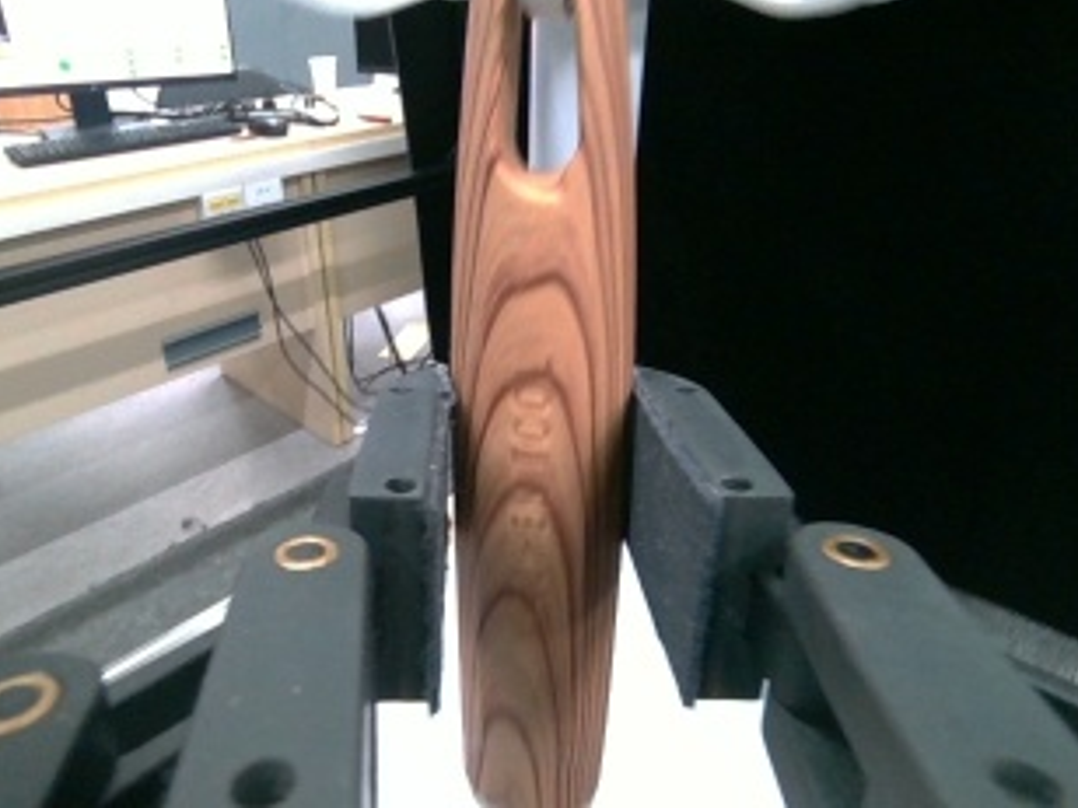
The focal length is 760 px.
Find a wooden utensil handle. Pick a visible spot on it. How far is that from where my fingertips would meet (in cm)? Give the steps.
Where the fingertips would meet: pixel (523, 439), depth ≈ 11.4 cm
Wooden utensil handle: pixel (544, 222), depth ≈ 9.1 cm
Forward = object depth - fingertip depth = 9.1 - 11.4 = -2.3 cm
Right of the fingertips ≈ 0.1 cm
Down from the fingertips ≈ -2.7 cm
Straight-line distance = sqrt(forward^2 + right^2 + down^2) = sqrt((-2.3)^2 + 0.1^2 + (-2.7)^2) = 3.5 cm
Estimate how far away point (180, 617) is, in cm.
141.3
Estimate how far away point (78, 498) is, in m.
1.721
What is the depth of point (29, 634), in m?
1.375
